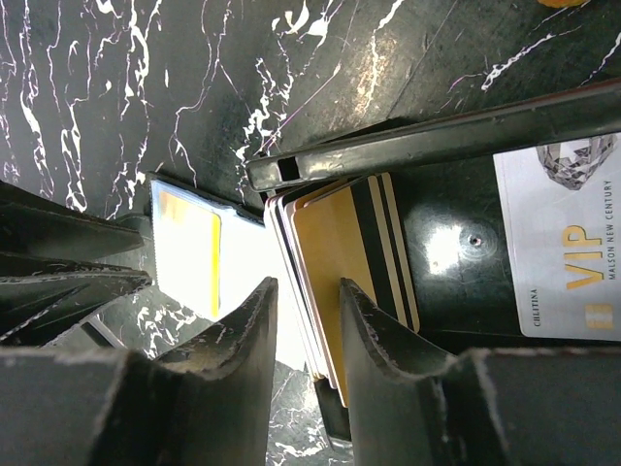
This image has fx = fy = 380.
Say how far the spot at 476,77 is from the spot at 99,292. Use m. ~0.221m
What distance is there between the spot at 345,23 and the spot at 445,68 in m? 0.049m or so.
Give me the range from the camera to the spot at 99,292. Use m. Estimated at 0.217m.
Of the spot at 140,252 and the spot at 345,23, which has the smaller depth? The spot at 345,23, by the look of it.
Give the depth of the spot at 362,147 relative to the camera. Use m. 0.102m or so.
Give me the depth of the spot at 445,68. Use m. Somewhere near 0.153m.
